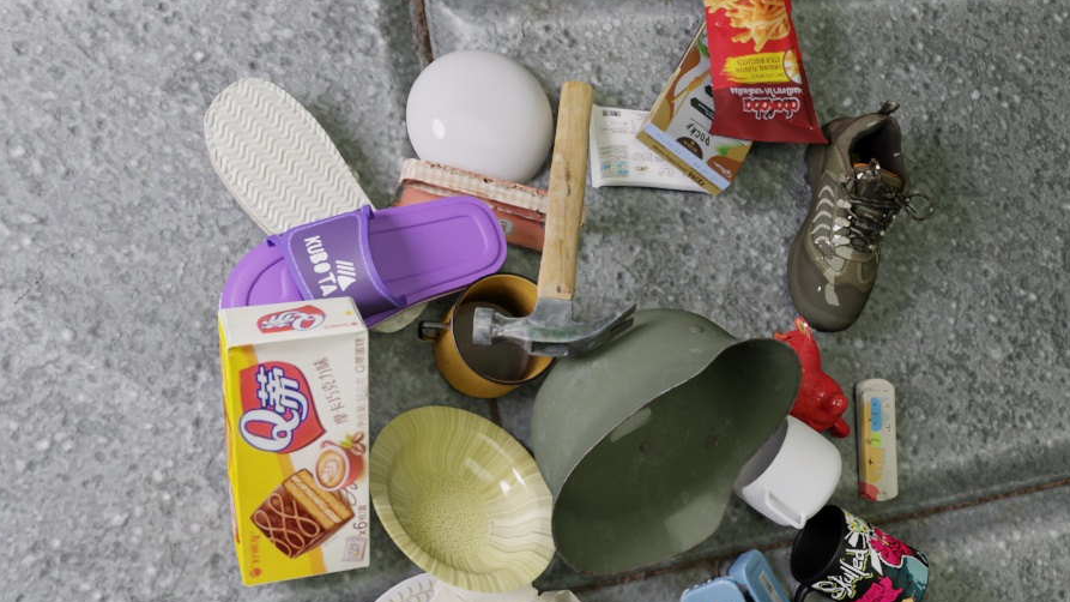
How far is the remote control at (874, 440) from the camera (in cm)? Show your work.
Edge pixels: (874, 379), (878, 501)
Actual size parallel to the image plane ≈ 12.5 cm
Size in the image = √((878 - 874)² + (501 - 379)²) = 122 px
Focal length ≈ 1100 px
Distance from the camera = focal length × actual size / size in the image = 1100 × 12.5 / 122 = 112.7 cm
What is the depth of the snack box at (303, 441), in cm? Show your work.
Edge pixels: (294, 301), (312, 576)
Actual size parallel to the image plane ≈ 22.4 cm
Size in the image = √((312 - 294)² + (576 - 301)²) = 276 px
Distance from the camera = focal length × actual size / size in the image = 1100 × 22.4 / 276 = 89.3 cm
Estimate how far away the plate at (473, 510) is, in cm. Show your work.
Edge pixels: (370, 496), (552, 498)
Actual size parallel to the image plane ≈ 16.0 cm
Size in the image = √((552 - 370)² + (498 - 496)²) = 182 px
Distance from the camera = focal length × actual size / size in the image = 1100 × 16.0 / 182 = 96.7 cm
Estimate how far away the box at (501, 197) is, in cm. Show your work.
Edge pixels: (399, 186), (545, 221)
Actual size parallel to the image plane ≈ 14.3 cm
Size in the image = √((545 - 399)² + (221 - 186)²) = 150 px
Distance from the camera = focal length × actual size / size in the image = 1100 × 14.3 / 150 = 104.9 cm
